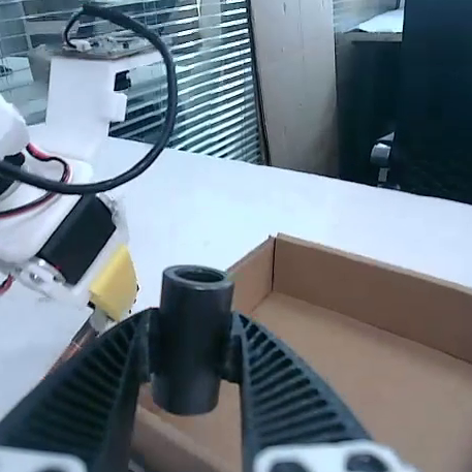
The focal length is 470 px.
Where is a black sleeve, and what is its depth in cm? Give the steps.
Location: (196, 300)
Opposite edges: (185, 416), (200, 266)
Size in pixels = √((200 - 185)² + (416 - 266)²) = 151 px
Actual size ≈ 4.0 cm
Depth = focal length · actual size / size in pixels = 470 · 4.0 / 151 = 12.5 cm
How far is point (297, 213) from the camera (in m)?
0.433
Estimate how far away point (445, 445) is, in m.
0.224
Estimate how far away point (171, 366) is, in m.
0.122
